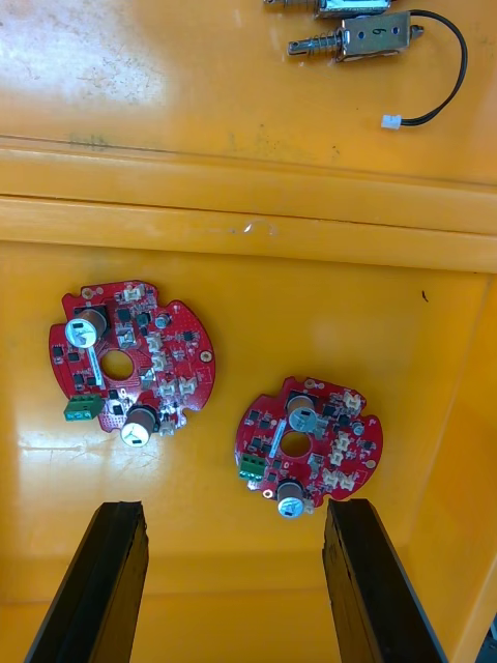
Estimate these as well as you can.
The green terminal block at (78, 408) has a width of 0.5 inches.
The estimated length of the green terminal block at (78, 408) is 0.8 inches.
